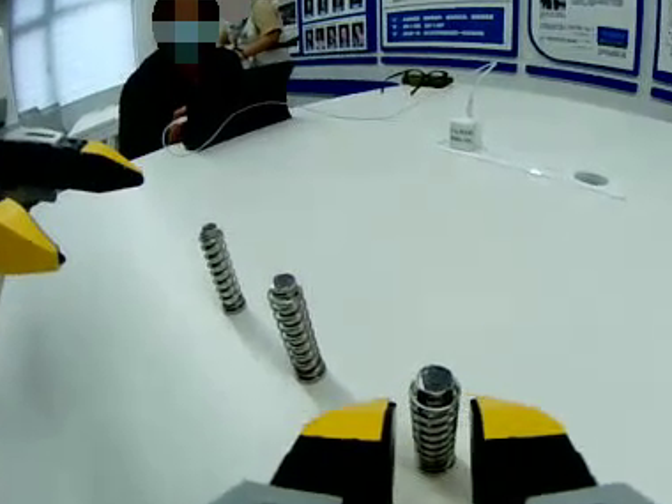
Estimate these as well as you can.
Query: Which is nearer in depth, the spot at pixel (336, 27) or the spot at pixel (165, 283)?
Result: the spot at pixel (165, 283)
Query: From the camera's point of view, is the spot at pixel (319, 0) or the spot at pixel (439, 128) farther away?
Result: the spot at pixel (319, 0)
Query: Tell me which of the spot at pixel (428, 218) and the spot at pixel (269, 409) sits nearer to the lens.
Result: the spot at pixel (269, 409)
Query: How far away does the spot at pixel (434, 57) sit from the point where this was shot?
Result: 2309 millimetres
Query: I want to know how far the spot at pixel (269, 409) is from the spot at pixel (319, 0).
Result: 3701 millimetres
Query: How far apart are the spot at pixel (428, 218) and the spot at pixel (165, 283) in real space, point to point?
Result: 222 millimetres
